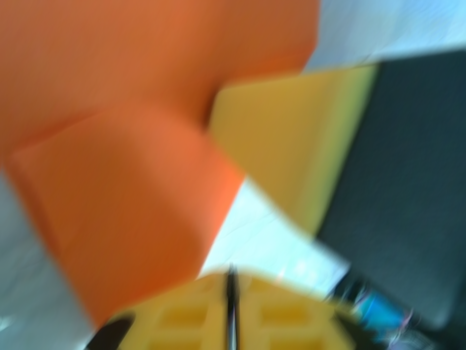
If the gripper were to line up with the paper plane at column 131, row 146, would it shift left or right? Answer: Left.
